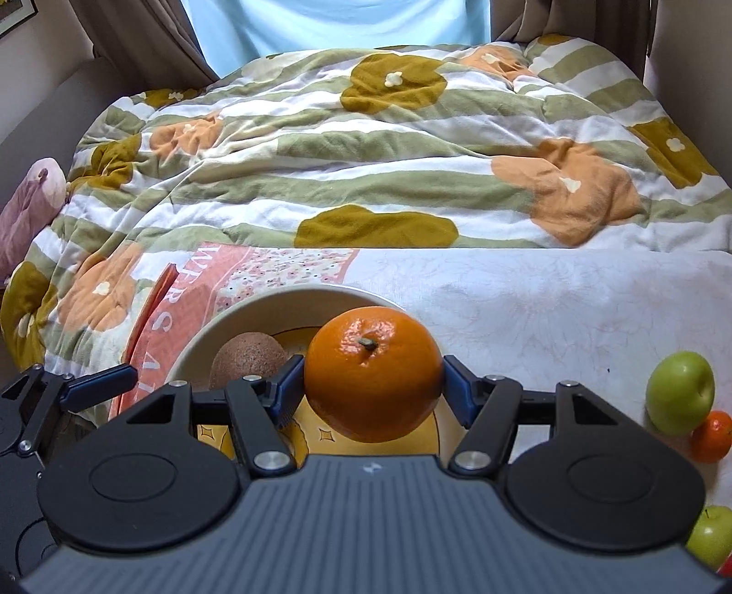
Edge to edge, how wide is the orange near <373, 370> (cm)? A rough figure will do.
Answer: 5
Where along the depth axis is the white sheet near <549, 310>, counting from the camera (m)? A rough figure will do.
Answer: 0.22
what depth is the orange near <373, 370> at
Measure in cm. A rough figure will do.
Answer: 11
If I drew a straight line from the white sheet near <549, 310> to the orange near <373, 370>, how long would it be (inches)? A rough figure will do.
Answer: 6
